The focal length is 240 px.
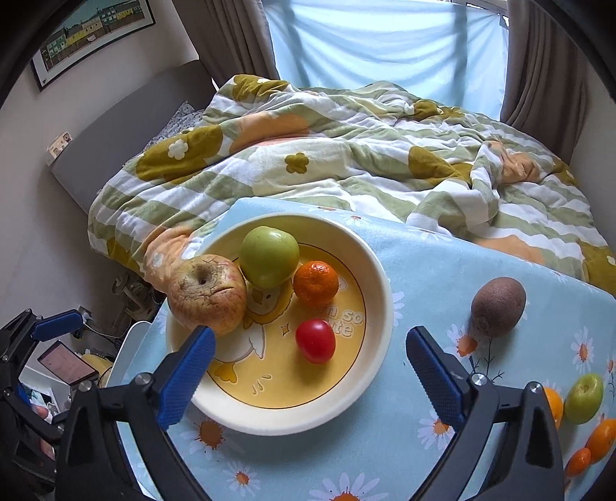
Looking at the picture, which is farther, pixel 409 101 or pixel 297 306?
pixel 409 101

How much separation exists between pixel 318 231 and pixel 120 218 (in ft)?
2.566

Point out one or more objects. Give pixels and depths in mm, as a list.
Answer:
- bench (424, 270): 214 mm
- kiwi (497, 306): 147 mm
- plate (379, 285): 178 mm

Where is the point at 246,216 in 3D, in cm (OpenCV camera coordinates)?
(-8.1, -6.2, 30.1)

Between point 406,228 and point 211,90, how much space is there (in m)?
1.543

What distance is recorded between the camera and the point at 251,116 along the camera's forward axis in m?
0.657

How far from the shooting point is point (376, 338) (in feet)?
0.533

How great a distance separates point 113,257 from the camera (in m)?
0.688

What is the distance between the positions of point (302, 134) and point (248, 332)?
692 millimetres

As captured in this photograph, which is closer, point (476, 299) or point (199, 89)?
point (476, 299)

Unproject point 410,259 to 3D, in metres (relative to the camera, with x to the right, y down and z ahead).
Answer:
(0.104, -0.004, 0.223)

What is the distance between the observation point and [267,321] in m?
0.208

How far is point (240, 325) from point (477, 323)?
0.710 ft

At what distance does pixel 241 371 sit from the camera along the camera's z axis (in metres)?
0.186

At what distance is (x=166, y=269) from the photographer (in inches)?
21.69

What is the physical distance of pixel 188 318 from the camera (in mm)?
160

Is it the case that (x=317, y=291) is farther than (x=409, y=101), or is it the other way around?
(x=409, y=101)

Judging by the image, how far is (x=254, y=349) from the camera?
19.6cm
